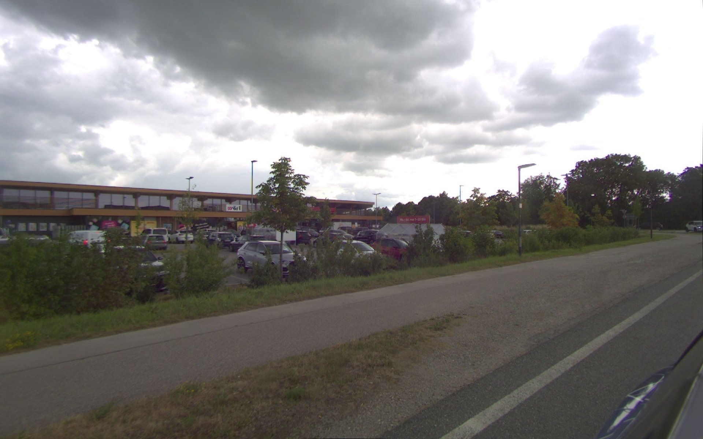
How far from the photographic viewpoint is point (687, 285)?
7.93m

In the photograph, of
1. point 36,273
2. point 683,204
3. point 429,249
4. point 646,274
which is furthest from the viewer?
point 683,204

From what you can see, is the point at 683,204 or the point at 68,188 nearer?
the point at 68,188

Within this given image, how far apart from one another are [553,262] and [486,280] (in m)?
5.91

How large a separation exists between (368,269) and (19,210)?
62843 millimetres

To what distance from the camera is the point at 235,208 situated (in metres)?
67.3

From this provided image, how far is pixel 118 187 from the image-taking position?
60518 mm

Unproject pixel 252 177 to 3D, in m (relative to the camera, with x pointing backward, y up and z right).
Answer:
(-34.75, 3.45, -8.99)

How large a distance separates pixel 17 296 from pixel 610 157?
9780 cm

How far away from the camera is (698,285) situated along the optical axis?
26.0 ft

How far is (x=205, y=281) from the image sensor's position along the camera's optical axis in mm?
10237

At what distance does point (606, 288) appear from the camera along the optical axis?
7968 millimetres

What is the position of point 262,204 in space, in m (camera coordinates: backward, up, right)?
(-13.01, 0.36, -3.02)

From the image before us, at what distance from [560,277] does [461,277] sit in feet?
8.47

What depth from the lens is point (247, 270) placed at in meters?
11.9

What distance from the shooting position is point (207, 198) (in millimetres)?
72863

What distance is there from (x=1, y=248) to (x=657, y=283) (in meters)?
14.7

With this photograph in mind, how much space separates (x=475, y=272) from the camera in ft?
37.7

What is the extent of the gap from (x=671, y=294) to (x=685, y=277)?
10.0ft

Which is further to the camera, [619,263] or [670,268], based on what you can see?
[619,263]

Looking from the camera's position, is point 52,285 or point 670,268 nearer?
point 52,285

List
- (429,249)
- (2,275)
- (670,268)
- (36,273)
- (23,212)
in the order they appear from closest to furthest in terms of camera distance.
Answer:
(2,275) < (36,273) < (670,268) < (429,249) < (23,212)

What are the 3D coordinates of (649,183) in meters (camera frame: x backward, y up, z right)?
(-77.06, 6.52, 64.22)
